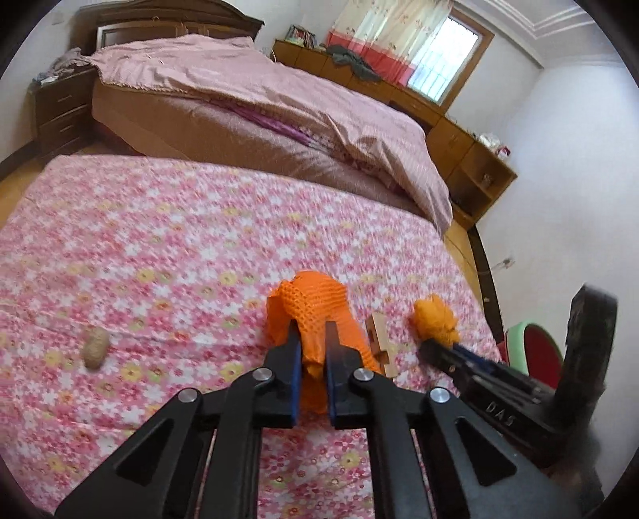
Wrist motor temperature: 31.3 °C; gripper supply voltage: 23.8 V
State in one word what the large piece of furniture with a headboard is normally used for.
Sleeping
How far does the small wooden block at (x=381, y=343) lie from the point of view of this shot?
16.6 cm
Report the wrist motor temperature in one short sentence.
The wrist motor temperature is 31.3 °C.
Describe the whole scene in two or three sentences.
A black gripper reaches over a surface covered in pink floral fabric, with a bunched orange cloth at its jaws and a few small items nearby. Behind it is a bed with a dark wooden headboard and a pink cover. Wooden cabinets run along the wall under a curtained window.
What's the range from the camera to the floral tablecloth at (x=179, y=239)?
16.6 cm
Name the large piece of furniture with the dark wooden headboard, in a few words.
A bed
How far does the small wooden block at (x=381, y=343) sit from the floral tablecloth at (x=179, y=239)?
16.8 cm
